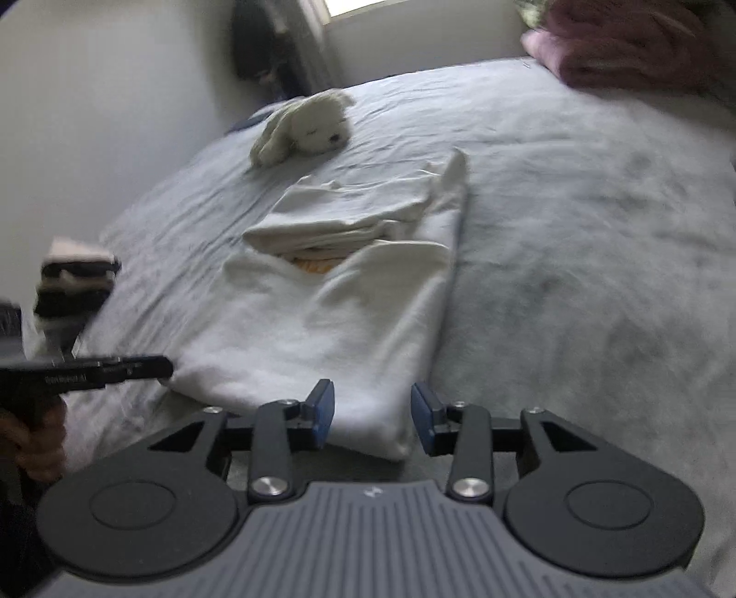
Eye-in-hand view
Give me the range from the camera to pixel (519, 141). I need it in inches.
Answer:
Around 16.1 in
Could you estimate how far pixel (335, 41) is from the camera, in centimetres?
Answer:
Around 206.2 cm
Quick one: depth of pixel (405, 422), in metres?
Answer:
Around 0.171 m
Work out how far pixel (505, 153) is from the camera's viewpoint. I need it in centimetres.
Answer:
Around 39.3 cm
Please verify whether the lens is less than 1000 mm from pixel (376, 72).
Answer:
No
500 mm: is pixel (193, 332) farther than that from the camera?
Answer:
No
